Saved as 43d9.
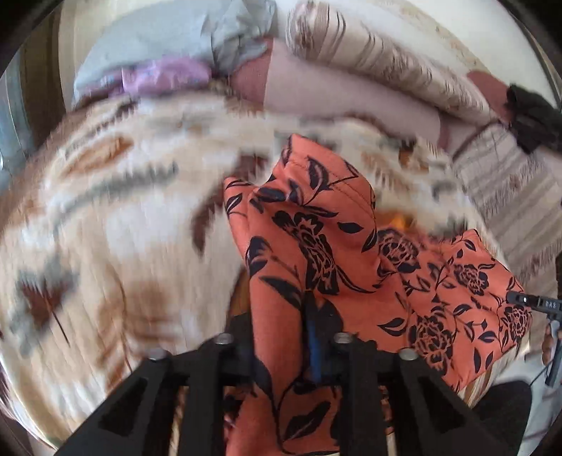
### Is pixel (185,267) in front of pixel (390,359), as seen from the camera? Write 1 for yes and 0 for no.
0

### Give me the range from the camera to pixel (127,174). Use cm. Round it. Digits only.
26

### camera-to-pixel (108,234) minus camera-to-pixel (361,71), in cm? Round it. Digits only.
-26

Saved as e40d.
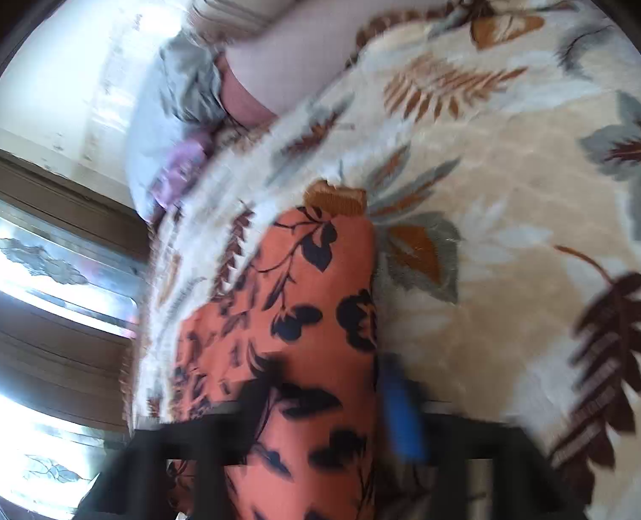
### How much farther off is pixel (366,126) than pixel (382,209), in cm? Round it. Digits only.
6

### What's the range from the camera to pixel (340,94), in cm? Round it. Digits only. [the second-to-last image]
51

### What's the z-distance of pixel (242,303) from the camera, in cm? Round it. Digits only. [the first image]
20

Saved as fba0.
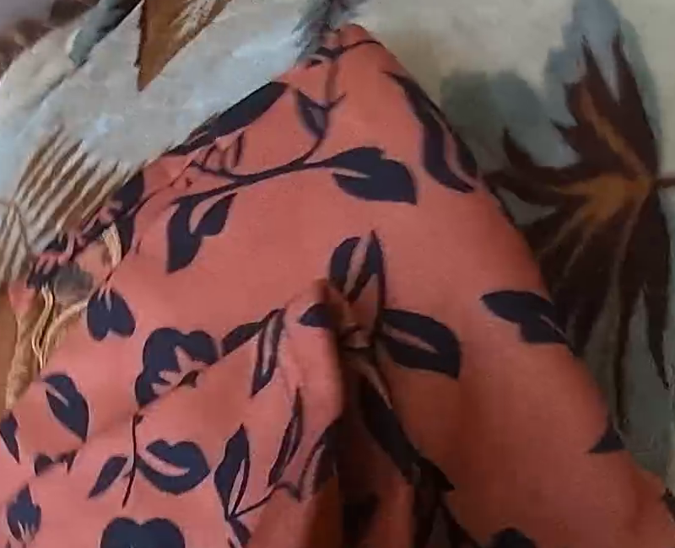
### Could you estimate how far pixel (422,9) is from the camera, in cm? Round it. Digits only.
16

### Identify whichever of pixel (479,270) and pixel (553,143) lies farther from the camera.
pixel (553,143)

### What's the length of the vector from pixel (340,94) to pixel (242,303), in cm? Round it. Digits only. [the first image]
58

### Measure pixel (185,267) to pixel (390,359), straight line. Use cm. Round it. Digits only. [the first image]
20

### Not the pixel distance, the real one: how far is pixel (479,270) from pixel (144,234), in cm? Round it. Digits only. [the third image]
10

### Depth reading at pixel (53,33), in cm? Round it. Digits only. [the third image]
32

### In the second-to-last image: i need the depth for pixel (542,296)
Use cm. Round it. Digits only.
10

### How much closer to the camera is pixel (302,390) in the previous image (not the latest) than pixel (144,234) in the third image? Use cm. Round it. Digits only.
4

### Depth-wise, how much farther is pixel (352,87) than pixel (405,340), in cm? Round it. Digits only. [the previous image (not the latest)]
17

